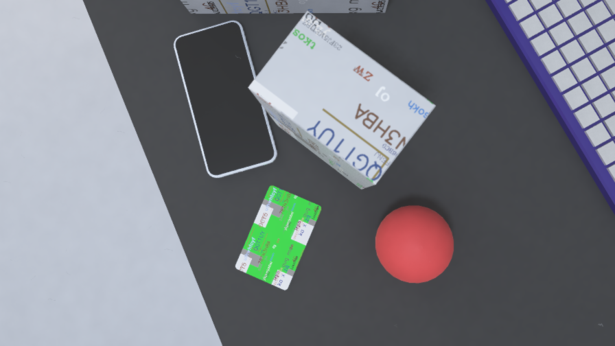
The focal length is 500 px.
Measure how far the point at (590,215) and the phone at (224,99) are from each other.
Looks like 14.0 inches.
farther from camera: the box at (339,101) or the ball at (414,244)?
the ball
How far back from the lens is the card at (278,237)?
Close to 18.6 inches.
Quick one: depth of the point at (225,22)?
The point at (225,22) sits about 18.8 inches away.
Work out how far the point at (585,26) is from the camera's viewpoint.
Estimated at 17.7 inches.
